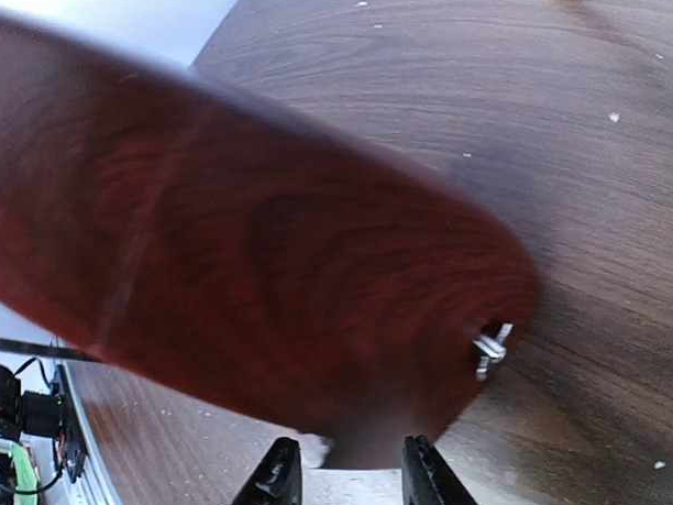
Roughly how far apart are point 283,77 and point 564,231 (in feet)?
0.91

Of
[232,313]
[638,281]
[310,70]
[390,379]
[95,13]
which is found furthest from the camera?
[95,13]

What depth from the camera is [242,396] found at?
68mm

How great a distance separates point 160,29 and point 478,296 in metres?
0.68

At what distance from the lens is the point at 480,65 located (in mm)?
192

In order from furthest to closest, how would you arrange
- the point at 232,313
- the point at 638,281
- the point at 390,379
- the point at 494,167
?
the point at 494,167 > the point at 638,281 > the point at 390,379 > the point at 232,313

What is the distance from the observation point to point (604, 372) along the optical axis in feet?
0.36

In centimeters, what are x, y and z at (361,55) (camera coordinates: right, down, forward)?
(1.8, -15.2, 26.0)

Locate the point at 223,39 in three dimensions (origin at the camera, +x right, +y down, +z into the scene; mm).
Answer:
(-170, -319, 479)

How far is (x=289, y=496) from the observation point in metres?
0.08

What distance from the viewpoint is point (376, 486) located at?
0.482 ft

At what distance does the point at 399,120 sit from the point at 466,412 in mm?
165

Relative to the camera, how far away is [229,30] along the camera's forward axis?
19.09 inches

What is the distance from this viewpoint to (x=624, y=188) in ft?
0.41

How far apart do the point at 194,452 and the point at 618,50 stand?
36.4cm

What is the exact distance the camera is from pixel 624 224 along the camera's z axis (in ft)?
0.40

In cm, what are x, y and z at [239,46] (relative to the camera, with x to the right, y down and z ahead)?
(-12.7, -26.6, 42.3)

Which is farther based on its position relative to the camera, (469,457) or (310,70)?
(310,70)

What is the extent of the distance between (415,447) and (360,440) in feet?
0.07

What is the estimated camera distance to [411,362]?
0.09 meters

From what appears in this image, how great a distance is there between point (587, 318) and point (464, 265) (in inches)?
3.02

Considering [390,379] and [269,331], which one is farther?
[390,379]

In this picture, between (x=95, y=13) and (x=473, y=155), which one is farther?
(x=95, y=13)
